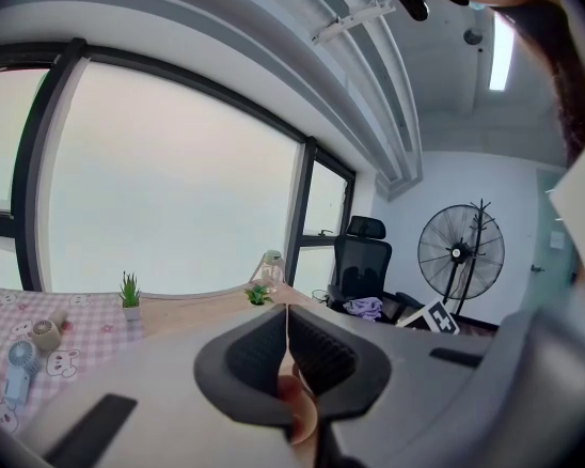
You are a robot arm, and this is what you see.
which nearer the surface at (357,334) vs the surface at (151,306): the surface at (357,334)
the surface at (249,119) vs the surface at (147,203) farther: the surface at (249,119)
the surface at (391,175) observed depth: 227.8 cm
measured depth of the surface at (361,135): 135.4 cm
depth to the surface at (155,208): 64.9 cm
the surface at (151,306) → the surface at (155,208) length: 49.9 cm
